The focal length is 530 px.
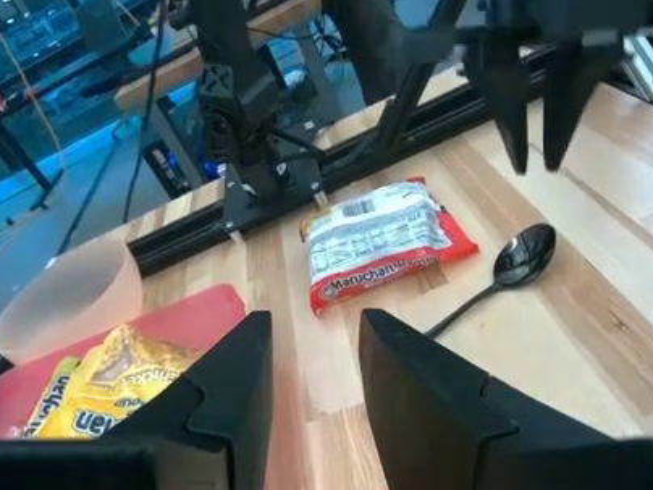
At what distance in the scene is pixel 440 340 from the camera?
376mm

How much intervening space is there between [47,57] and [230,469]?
4.831 meters

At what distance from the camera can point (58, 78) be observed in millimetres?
4077

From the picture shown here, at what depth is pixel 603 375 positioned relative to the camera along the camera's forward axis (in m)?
0.310

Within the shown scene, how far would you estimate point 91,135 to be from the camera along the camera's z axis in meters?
4.344

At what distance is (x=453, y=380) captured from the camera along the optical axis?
7.6 cm

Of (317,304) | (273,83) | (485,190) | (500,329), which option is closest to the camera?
(500,329)

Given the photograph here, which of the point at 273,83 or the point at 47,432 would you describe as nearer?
the point at 47,432

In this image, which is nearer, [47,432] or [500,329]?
[47,432]

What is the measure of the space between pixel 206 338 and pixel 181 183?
86.35 inches

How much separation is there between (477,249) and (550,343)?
4.30 inches

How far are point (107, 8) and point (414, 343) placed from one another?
15.344 feet

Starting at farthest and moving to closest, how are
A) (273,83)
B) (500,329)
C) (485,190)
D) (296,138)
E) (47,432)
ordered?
(296,138), (273,83), (485,190), (500,329), (47,432)

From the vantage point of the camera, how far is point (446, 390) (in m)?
0.072

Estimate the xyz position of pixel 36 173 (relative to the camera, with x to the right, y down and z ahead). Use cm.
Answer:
(-250.6, -61.6, 428.5)

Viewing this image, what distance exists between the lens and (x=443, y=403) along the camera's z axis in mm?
69

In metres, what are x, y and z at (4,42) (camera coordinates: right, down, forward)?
(-2.602, -1.636, 3.960)

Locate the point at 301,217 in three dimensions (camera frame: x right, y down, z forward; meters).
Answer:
(-0.029, -0.031, 0.587)

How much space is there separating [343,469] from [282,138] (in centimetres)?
38.1

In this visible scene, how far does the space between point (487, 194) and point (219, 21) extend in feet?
0.955

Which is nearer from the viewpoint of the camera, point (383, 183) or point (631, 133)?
point (631, 133)

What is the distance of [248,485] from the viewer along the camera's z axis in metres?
0.070

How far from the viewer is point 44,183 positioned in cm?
438.3
